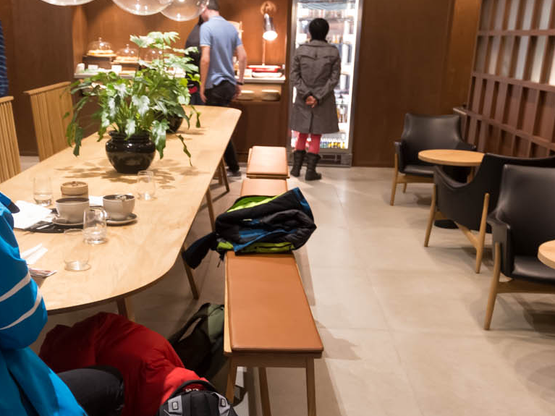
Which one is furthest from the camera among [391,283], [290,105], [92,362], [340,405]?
[290,105]

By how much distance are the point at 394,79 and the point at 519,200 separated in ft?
13.4

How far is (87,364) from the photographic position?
6.88 ft

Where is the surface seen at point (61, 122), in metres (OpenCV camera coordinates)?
(-1.60, -0.61, 4.94)

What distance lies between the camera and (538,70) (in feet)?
16.6

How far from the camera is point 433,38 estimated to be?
24.8 feet

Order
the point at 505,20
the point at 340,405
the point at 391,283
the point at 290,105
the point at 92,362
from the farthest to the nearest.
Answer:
the point at 290,105 → the point at 505,20 → the point at 391,283 → the point at 340,405 → the point at 92,362

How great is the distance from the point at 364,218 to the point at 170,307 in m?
2.47

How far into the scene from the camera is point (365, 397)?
283 centimetres

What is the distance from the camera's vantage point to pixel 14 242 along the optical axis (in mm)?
1360

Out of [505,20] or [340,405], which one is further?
[505,20]

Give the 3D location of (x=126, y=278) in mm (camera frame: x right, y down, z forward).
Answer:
(-434, 206, 1886)

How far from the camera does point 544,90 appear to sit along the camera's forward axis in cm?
483

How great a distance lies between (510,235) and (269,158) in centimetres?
197

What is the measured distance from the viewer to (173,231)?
7.71 feet

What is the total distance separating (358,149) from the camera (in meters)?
7.82

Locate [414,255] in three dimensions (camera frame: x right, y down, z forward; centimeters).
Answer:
(94, 35, 477)

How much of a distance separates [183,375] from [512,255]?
2144 millimetres

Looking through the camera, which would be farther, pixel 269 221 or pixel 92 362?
pixel 269 221

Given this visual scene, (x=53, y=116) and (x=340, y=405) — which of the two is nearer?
(x=340, y=405)

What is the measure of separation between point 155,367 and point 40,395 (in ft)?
2.02

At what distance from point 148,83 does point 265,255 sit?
932mm

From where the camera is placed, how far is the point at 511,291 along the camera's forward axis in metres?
3.58
